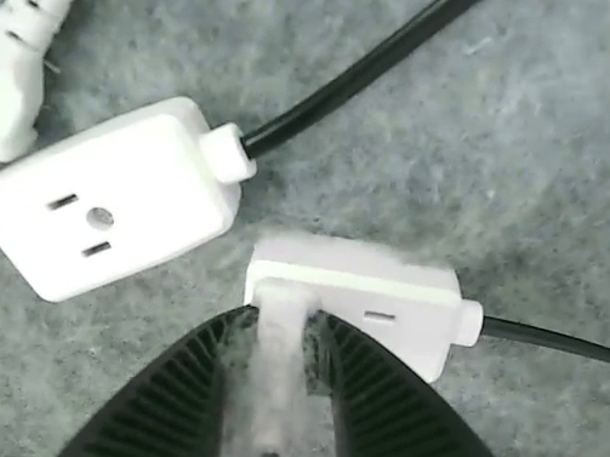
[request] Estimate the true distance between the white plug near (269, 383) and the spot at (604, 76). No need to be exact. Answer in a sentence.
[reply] The spot at (604, 76) lies at a distance from the white plug near (269, 383) of about 92 mm.
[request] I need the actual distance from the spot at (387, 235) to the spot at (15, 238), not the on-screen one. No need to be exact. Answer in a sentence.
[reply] The spot at (387, 235) and the spot at (15, 238) sit about 81 mm from each other.
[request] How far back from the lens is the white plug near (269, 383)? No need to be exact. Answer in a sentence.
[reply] The photo places the white plug near (269, 383) at a depth of 116 mm.
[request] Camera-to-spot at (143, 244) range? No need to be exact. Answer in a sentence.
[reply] The estimated depth of the spot at (143, 244) from the camera is 115 mm.
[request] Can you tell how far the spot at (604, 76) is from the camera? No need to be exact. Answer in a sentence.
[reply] Seen from the camera, the spot at (604, 76) lies at a depth of 106 mm.
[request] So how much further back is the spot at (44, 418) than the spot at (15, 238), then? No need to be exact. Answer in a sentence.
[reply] Seen from the camera, the spot at (44, 418) lies further off than the spot at (15, 238) by about 57 mm.
